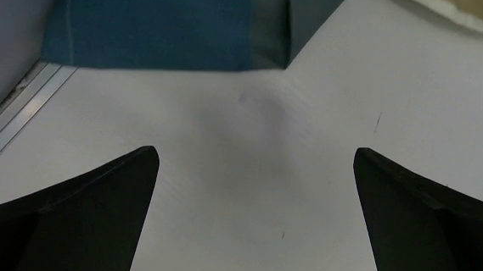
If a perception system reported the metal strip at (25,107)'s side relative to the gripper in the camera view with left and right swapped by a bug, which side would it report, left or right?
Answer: Right
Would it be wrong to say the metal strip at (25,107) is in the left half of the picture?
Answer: No
